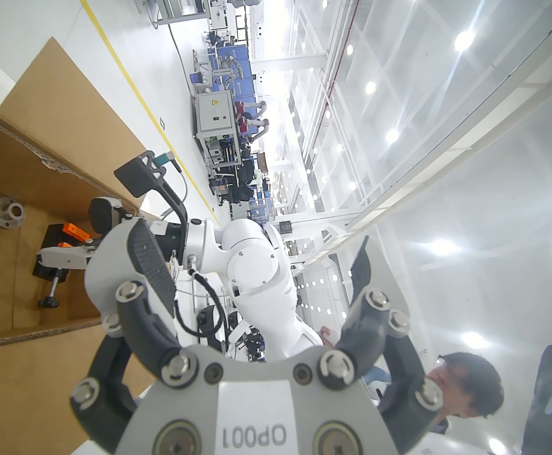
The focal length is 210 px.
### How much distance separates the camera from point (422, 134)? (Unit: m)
3.281 m

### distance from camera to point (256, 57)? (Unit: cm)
564.6 cm

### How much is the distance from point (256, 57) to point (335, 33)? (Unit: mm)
2086 mm

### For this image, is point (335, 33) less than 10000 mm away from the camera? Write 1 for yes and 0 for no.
1

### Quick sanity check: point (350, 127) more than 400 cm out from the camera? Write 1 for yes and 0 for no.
1

